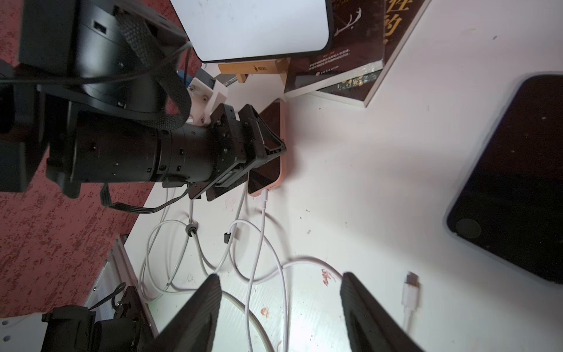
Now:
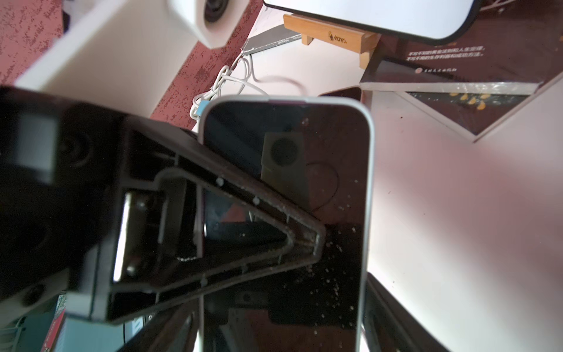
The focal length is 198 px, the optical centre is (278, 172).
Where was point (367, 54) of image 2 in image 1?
[284, 73]
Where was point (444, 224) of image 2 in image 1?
[364, 165]
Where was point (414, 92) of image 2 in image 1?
[321, 89]
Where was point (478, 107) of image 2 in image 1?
[360, 84]
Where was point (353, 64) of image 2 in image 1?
[277, 84]
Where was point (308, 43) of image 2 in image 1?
[243, 81]
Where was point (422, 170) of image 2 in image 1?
[341, 137]
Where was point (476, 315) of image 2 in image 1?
[399, 215]
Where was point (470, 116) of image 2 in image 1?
[357, 91]
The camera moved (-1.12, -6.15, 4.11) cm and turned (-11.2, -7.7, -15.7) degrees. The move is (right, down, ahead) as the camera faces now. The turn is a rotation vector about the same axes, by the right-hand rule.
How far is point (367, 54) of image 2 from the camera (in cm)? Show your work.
Same point in image 1: (284, 73)
Lens distortion: small, but non-square pixels can throw off triangulation
Estimated depth ≈ 26.4 cm
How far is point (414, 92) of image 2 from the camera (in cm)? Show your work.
Same point in image 1: (321, 89)
Lens distortion: small, but non-square pixels can throw off triangulation
Estimated depth ≈ 22.0 cm
